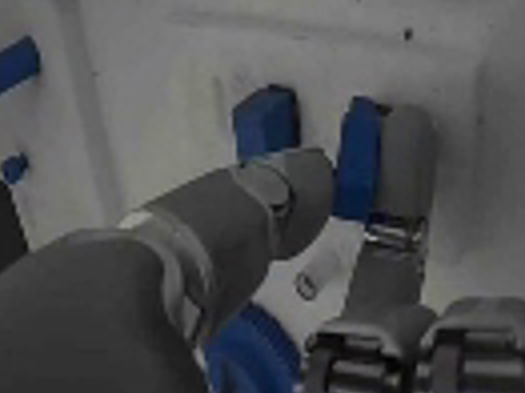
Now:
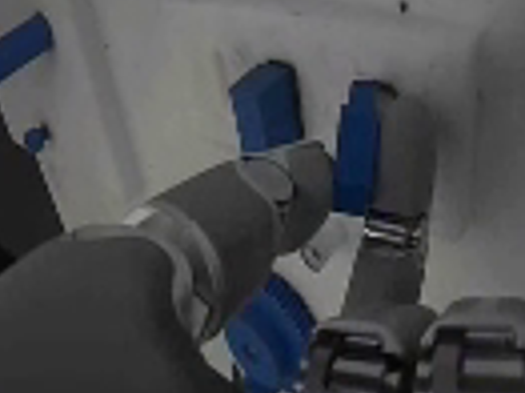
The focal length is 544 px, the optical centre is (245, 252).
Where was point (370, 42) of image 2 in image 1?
[374, 67]
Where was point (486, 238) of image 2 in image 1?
[483, 261]
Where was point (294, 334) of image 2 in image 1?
[277, 365]
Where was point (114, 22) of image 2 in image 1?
[106, 49]
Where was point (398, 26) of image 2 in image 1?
[402, 52]
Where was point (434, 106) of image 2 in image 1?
[437, 123]
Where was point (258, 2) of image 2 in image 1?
[261, 27]
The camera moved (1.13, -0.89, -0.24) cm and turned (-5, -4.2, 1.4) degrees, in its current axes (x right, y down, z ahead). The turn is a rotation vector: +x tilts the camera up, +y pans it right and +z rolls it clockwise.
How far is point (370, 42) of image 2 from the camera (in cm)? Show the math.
Same point in image 1: (374, 67)
Lens distortion: too large to triangulate
Depth by eye: about 13.7 cm
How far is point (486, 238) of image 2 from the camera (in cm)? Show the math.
Same point in image 1: (483, 261)
Lens distortion: too large to triangulate
Depth by eye: about 15.1 cm
